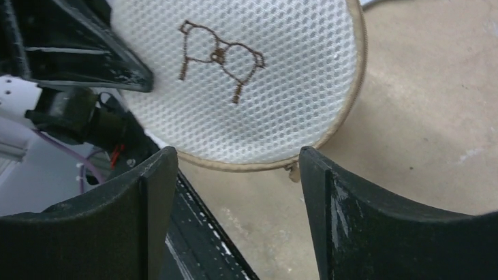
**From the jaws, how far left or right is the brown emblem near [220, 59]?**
1.1cm left

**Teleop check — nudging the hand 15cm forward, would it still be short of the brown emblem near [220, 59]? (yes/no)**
no

